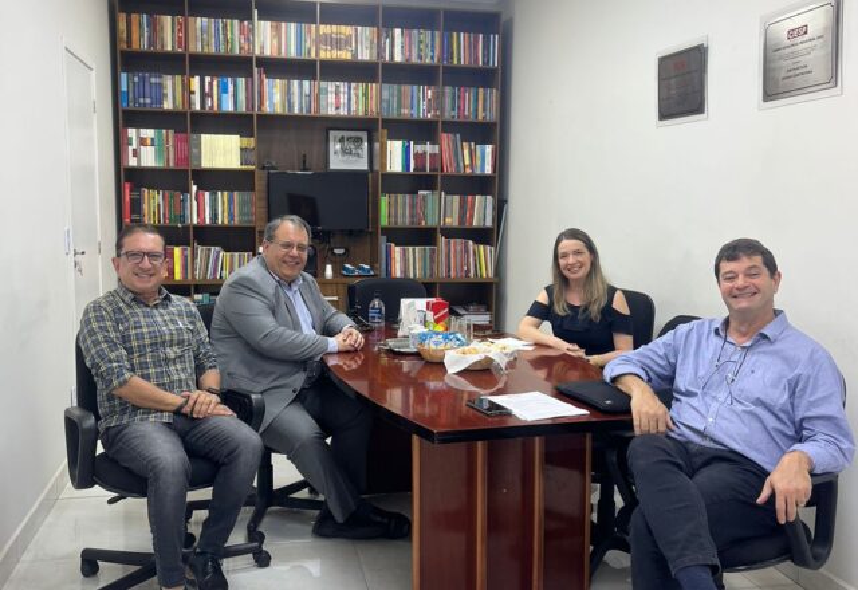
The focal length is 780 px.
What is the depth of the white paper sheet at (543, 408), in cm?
230.1
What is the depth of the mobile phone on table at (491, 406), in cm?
225.2
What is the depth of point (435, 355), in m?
2.971
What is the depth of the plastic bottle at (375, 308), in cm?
394.1
